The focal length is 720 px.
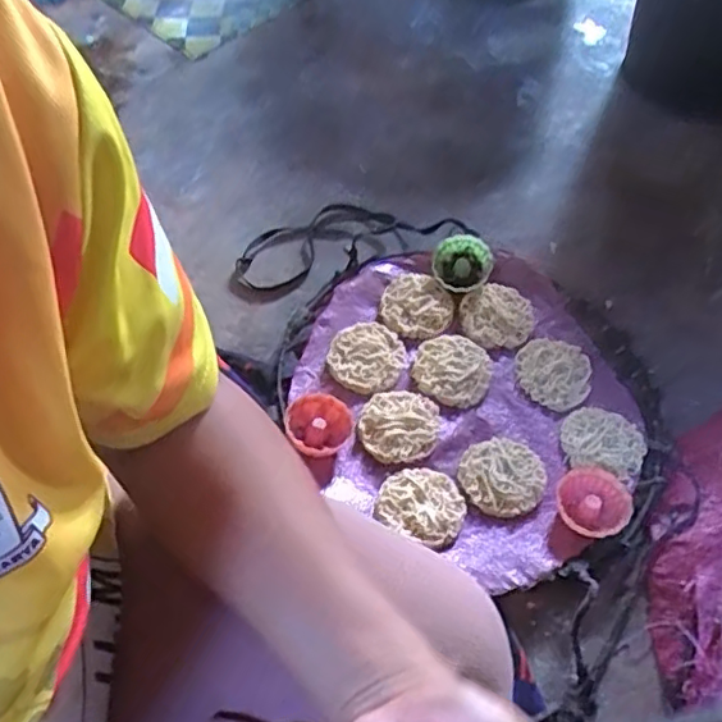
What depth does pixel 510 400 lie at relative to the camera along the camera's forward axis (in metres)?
0.706

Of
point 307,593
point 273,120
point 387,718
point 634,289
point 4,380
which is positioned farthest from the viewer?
point 273,120

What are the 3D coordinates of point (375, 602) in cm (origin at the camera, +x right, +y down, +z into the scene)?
(0.7, 11.4, 34.2)

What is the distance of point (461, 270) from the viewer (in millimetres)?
775

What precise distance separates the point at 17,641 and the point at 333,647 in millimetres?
136

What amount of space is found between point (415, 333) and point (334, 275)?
112mm

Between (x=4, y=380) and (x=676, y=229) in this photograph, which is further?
(x=676, y=229)

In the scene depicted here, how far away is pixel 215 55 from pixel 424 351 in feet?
1.807

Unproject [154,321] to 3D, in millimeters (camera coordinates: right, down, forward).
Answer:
(-87, -16, 303)

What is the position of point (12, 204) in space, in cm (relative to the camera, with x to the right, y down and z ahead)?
(-9.8, -4.4, 20.4)

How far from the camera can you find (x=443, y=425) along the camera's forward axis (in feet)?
2.219

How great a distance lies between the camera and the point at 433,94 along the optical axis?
3.422 ft

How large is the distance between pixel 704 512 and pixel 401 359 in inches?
12.23

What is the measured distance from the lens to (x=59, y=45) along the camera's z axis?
0.732 ft

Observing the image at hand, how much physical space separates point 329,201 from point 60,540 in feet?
2.069

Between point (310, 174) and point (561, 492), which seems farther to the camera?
point (310, 174)

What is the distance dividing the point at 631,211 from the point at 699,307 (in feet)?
0.452

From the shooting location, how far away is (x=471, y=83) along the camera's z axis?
3.276 feet

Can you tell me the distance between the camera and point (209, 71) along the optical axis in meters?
0.980

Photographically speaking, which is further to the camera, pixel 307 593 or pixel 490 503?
pixel 490 503

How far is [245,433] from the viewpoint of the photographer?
393 mm

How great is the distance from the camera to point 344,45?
983mm

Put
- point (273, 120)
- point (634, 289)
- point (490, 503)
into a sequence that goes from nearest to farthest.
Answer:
point (490, 503)
point (634, 289)
point (273, 120)
